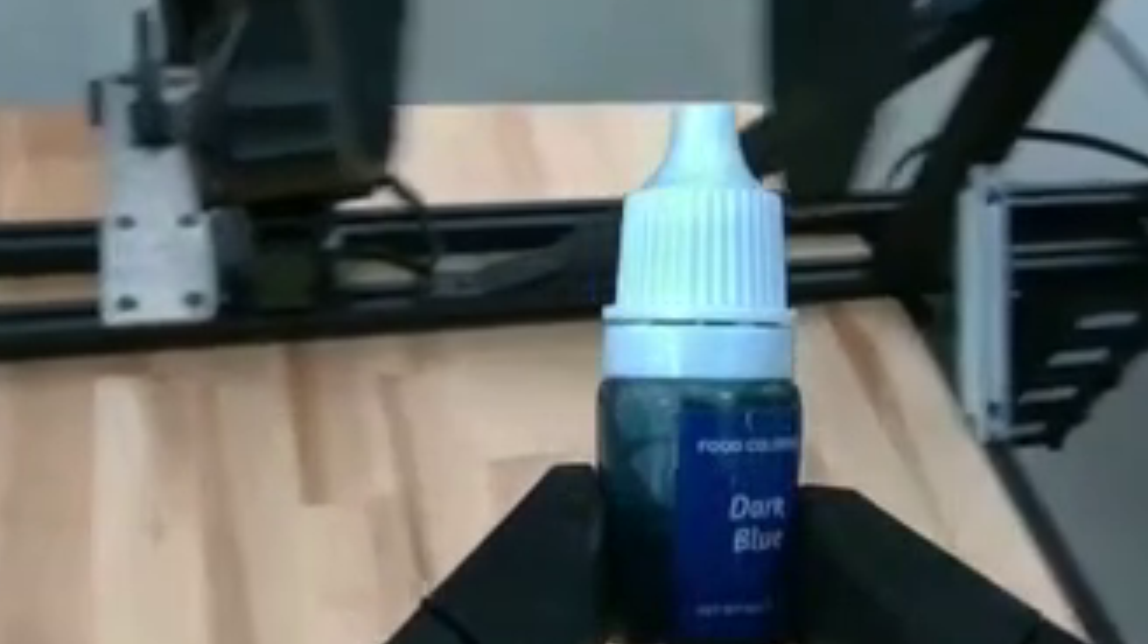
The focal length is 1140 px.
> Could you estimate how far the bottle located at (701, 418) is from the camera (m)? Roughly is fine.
Around 0.10 meters.
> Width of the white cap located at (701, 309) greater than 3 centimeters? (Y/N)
N
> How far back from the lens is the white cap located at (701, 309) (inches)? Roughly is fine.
Its depth is about 4 inches.
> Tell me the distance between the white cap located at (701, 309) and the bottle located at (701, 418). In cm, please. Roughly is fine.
approx 1 centimeter
